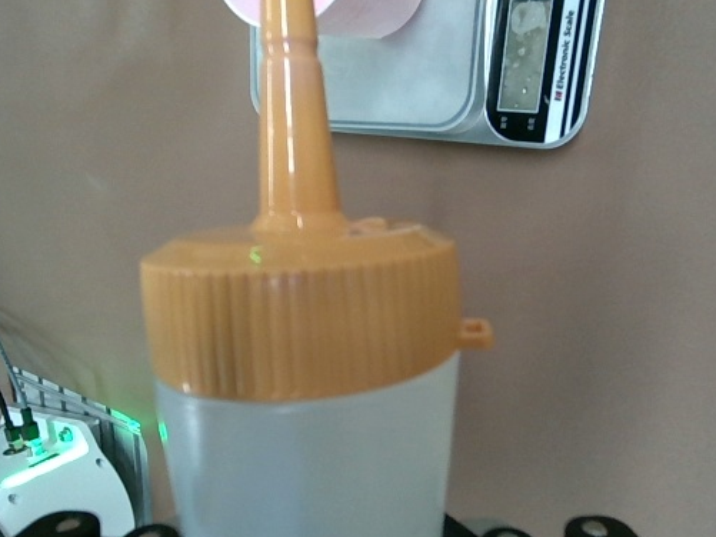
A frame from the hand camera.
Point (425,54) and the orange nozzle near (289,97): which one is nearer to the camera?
The orange nozzle near (289,97).
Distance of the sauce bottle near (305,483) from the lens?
Around 3.1 inches.
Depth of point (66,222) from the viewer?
Around 21.3 inches.
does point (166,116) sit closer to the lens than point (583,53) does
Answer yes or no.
No.
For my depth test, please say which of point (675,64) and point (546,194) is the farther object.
Point (546,194).
